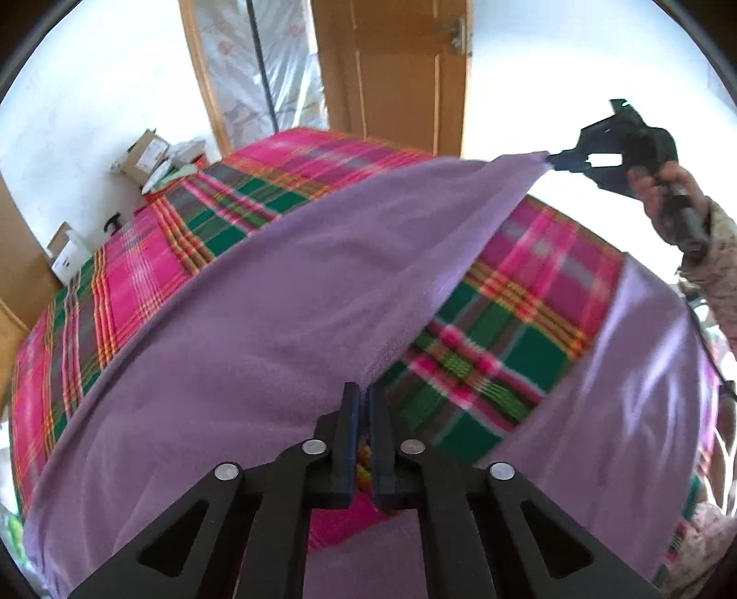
Q1. I'm trying to tell which is farther from the camera, the point at (375, 552) or the point at (528, 491).
A1. The point at (375, 552).

Q2. Check: the point at (171, 307) nearer than 0.11 m to camera?
A2. No.

Q3. The point at (528, 491) from the point at (482, 414), distance?
A3. About 0.08 m.

